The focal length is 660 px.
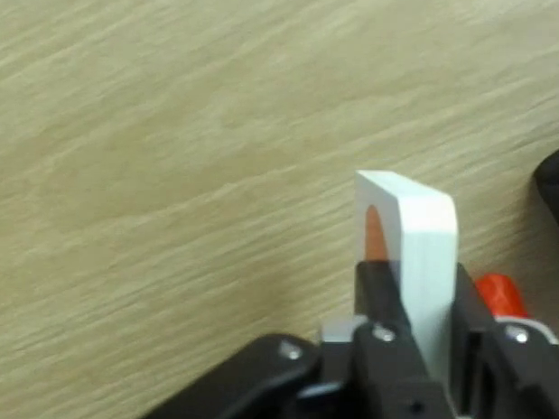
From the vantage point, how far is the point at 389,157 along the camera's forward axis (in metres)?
0.275

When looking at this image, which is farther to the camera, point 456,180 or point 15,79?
point 456,180

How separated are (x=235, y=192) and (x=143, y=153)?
3.9cm

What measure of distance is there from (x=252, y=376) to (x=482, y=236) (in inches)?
7.71

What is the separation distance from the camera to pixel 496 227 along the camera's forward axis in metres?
0.284

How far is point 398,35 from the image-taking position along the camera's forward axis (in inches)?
10.63

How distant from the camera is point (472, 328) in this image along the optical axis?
0.134 meters

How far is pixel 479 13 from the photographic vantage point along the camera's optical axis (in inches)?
10.75

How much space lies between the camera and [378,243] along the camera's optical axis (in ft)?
0.579

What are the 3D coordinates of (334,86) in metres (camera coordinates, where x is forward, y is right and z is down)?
(0.269, 0.022, -0.050)

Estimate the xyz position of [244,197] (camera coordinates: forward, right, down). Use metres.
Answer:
(0.270, -0.014, -0.005)

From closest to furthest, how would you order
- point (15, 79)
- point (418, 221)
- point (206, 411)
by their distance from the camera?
point (206, 411)
point (418, 221)
point (15, 79)

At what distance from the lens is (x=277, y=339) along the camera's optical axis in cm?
12.2

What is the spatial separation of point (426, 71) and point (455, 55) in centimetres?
1.4

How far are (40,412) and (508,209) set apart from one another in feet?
0.699

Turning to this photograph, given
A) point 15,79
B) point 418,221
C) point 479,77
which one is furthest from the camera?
point 479,77

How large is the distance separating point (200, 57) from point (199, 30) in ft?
0.034

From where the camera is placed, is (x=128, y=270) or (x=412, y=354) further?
(x=128, y=270)

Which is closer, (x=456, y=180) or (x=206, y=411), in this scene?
(x=206, y=411)

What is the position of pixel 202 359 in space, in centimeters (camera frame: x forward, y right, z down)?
(27.4, -3.2, 6.3)

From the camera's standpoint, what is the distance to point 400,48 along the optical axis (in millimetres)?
271

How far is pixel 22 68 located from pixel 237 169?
89 millimetres

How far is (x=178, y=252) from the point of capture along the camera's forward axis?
0.882ft
